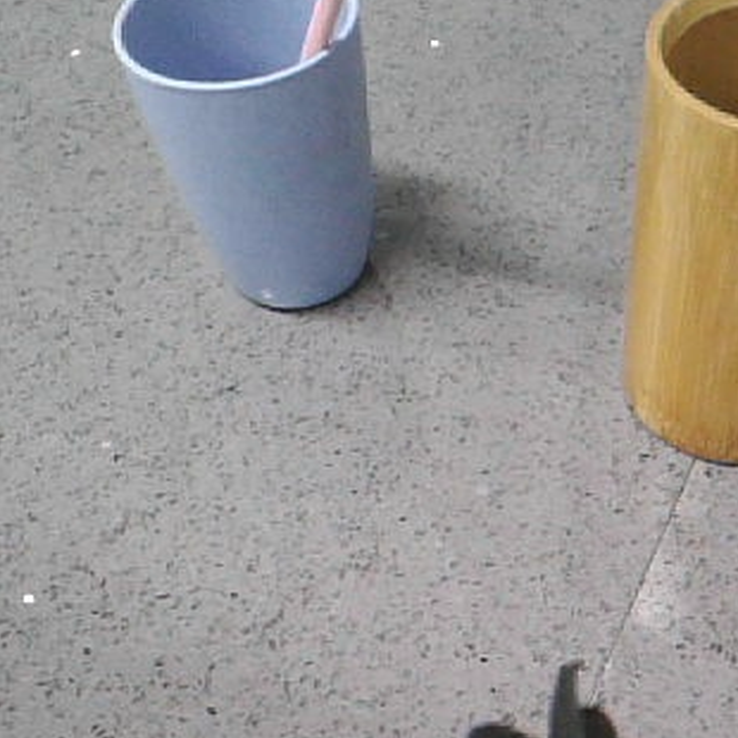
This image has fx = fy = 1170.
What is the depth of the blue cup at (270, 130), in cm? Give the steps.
Physical size ≈ 7.0 cm
Edge pixels: (155, 141), (368, 121)
Apparent size = √((368 − 155)² + (141 − 121)²) = 214 px
Depth = focal length × physical size ÷ apparent size = 1170 × 7.0 ÷ 214 = 38.3 cm
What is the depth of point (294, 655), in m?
0.358
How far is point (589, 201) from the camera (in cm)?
48.3
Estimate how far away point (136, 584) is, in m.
0.376
